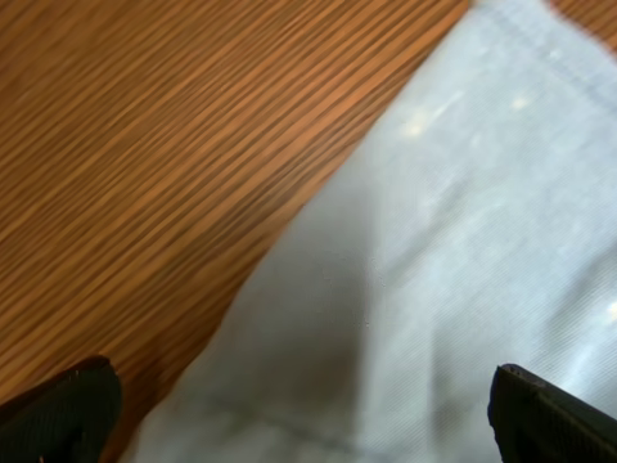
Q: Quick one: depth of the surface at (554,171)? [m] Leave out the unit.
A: 0.137
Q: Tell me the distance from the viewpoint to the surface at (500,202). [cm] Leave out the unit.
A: 13.7
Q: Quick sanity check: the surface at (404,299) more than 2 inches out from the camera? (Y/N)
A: Y
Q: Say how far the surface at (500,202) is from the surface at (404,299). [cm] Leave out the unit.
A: 4.5
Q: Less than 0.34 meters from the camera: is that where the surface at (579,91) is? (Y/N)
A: Y
